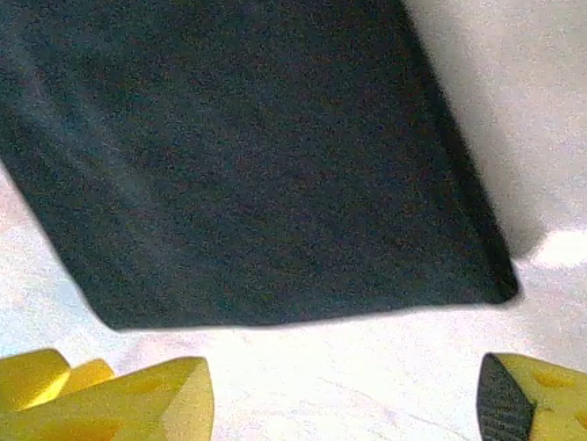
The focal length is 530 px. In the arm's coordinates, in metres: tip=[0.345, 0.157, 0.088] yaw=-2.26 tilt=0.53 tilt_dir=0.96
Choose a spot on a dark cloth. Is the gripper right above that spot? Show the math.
Dark cloth: at (182, 48)
Where the gripper would land: (478, 197)
Offset right in the image ≈ -0.104 m
Offset up in the image ≈ 0.031 m
Image right, in the arm's axes = (cos(yaw), sin(yaw)) = (cos(-2.26), sin(-2.26)) = (-0.636, -0.772)
Image up, in the arm's axes = (-sin(yaw), cos(yaw)) = (0.772, -0.636)
Move = offset right × image right + offset up × image up = -0.104 × (-0.636, -0.772) + 0.031 × (0.772, -0.636) = (0.090, 0.061) m
Target = tip + move = (0.345, 0.157) + (0.090, 0.061) = (0.435, 0.218) m
Distance to move = √(0.090² + 0.061²) = 0.109 m
Lined up (within 0.02 m)? 0.109 ≥ 0.02, so no
